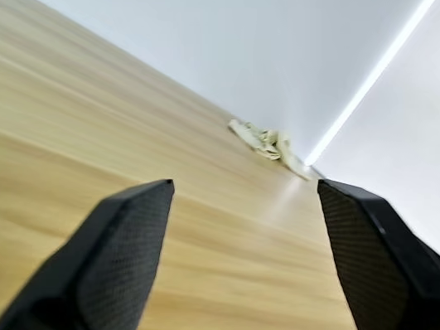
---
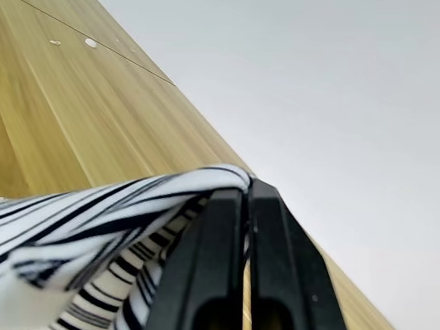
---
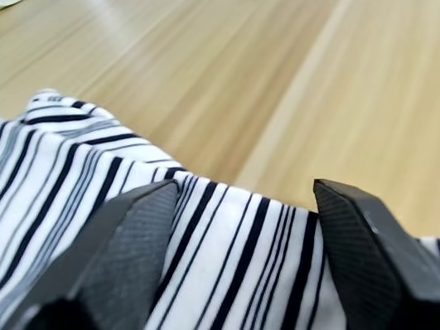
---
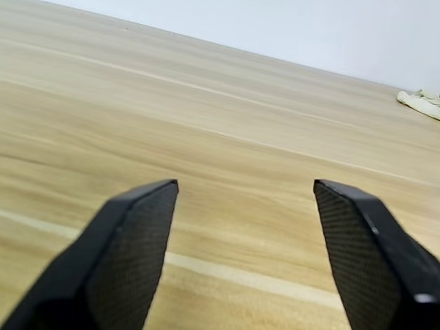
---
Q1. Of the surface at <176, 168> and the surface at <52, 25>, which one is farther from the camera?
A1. the surface at <52, 25>

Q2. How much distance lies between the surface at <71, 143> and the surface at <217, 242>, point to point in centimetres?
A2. 14.8 centimeters

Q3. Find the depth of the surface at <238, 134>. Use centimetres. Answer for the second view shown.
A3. 64.9 centimeters

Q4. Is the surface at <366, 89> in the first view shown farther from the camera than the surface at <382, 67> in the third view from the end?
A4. yes

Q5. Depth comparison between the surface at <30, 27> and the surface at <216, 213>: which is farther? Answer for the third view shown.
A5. the surface at <30, 27>

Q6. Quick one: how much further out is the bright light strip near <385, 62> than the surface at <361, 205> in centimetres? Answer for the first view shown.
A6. 83.4 centimeters

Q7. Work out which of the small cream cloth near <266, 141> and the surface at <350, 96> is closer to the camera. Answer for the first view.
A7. the small cream cloth near <266, 141>

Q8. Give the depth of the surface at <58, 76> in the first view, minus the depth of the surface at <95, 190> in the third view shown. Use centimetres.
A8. 20.8 centimeters

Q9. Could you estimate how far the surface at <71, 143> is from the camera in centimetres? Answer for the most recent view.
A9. 21.1 centimeters

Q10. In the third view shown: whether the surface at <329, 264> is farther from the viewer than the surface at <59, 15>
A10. no

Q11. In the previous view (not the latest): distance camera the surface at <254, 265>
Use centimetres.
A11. 9.0 centimeters

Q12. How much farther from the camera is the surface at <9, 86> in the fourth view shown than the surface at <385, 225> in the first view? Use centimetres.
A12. 20.2 centimeters

